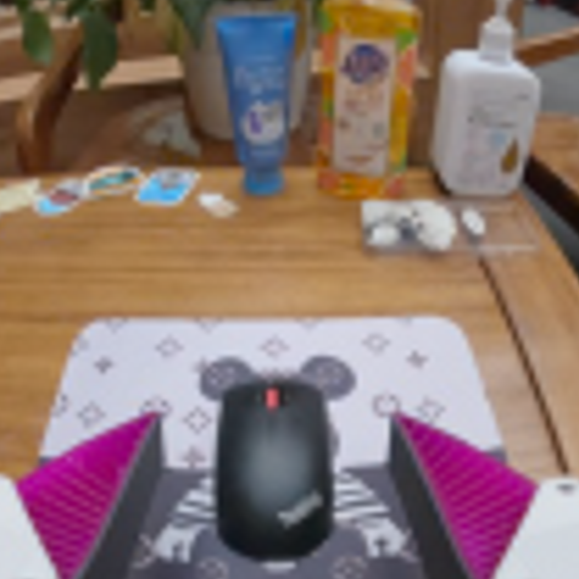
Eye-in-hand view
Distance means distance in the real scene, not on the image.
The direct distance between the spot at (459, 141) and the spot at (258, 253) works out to 20.3cm.
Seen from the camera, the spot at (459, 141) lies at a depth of 40.0cm.
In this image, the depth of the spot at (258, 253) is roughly 37.7cm.
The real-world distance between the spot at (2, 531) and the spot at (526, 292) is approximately 35.6cm.
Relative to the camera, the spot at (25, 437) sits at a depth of 24.6cm.
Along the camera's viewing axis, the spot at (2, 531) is 7.9cm out.
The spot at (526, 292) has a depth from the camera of 33.9cm.
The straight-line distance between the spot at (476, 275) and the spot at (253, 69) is 24.2cm.
